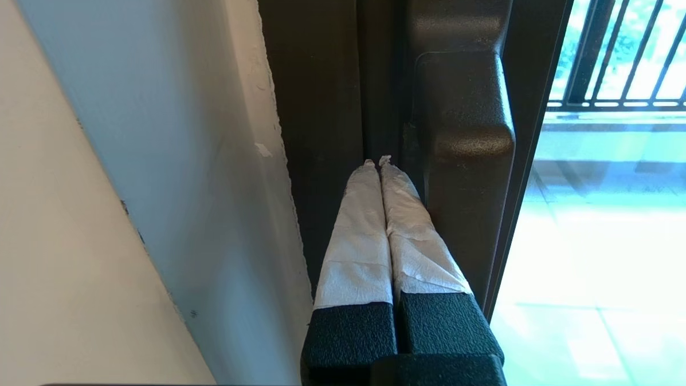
The camera sees the point at (339, 61) at a depth of 199 mm.
Of the two, the point at (371, 45) and the point at (346, 152), the farther is the point at (346, 152).
The distance from the camera to the point at (351, 74) is 203 mm.
From the camera's viewpoint, the closer of the point at (375, 51) and the point at (305, 150) is the point at (375, 51).
Looking through the camera, the point at (347, 125) is about 221 mm away.
